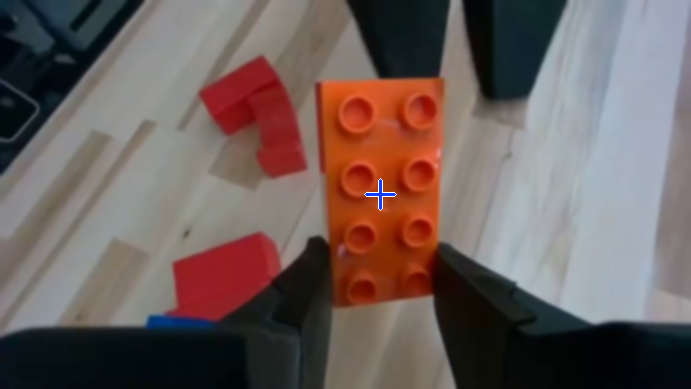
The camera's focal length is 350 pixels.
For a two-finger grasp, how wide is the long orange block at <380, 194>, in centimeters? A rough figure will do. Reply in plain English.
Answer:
Close to 3 cm.
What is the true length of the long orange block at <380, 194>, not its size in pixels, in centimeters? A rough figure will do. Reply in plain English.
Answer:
Roughly 6 cm at its longest.
